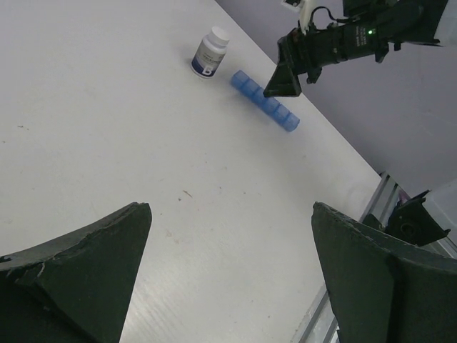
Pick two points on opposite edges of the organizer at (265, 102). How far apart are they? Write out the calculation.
Real size ≈ 17.1 cm
Opposite edges: (233, 75), (295, 127)
Apparent size = √((295 - 233)² + (127 - 75)²) = 81 px
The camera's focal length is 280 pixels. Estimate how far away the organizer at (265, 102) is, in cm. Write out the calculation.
Depth = focal length · real size / apparent size = 280 · 17.1 / 81 = 59.1 cm
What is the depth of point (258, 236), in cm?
41.4
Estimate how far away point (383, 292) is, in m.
0.08
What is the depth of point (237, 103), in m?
0.57
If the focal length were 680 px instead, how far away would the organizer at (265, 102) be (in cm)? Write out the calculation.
Depth = focal length · real size / apparent size = 680 · 17.1 / 81 = 143.6 cm
